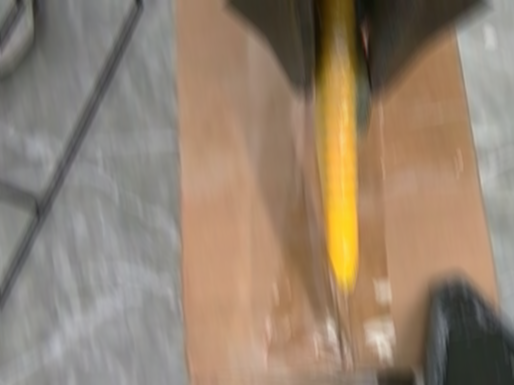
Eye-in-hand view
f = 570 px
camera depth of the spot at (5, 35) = 43 cm
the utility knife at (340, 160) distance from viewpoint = 13 cm
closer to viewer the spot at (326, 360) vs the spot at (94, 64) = The spot at (326, 360)
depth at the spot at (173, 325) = 41 cm
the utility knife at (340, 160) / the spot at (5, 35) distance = 38 cm
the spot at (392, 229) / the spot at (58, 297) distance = 32 cm
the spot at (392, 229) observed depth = 18 cm
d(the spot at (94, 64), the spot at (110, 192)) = 11 cm
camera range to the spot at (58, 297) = 43 cm
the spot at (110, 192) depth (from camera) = 44 cm
